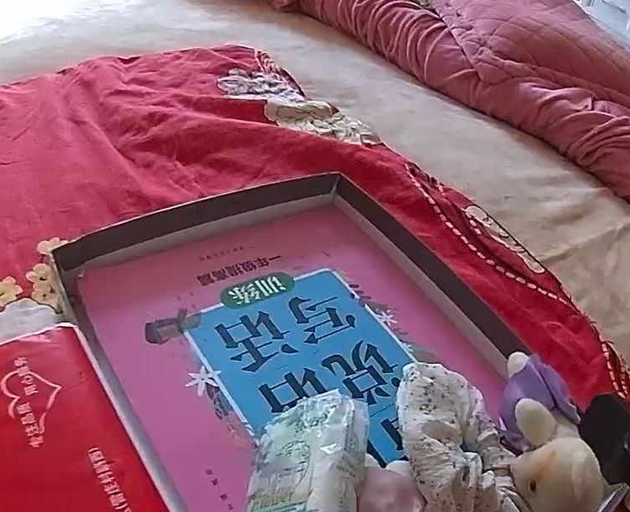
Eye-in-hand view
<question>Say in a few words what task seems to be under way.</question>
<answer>Sorting small items on a bed</answer>
<question>Compare the crumpled pink quilt seen at <520, 46> with the floral scrunchie seen at <445, 459>: which one is closer to the camera? Reply in plain English.</question>
<answer>It looks like the floral scrunchie is nearer.</answer>
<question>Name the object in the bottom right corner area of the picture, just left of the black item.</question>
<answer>It is a small cream plush toy with purple fabric on it.</answer>
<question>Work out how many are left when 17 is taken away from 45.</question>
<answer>There are 28 left.</answer>
<question>Distance of the spot at pixel <163, 56> from the lens (centimetres)? Reply in plain English.</question>
<answer>62.9 centimeters from the camera.</answer>
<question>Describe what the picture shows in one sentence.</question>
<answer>A pink and blue book with Chinese writing lies in a shallow box on a bed, with a plush toy, a plastic-wrapped pack and speckled white fabric nearby.</answer>
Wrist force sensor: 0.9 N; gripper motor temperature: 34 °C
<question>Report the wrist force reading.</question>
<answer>0.9 N</answer>
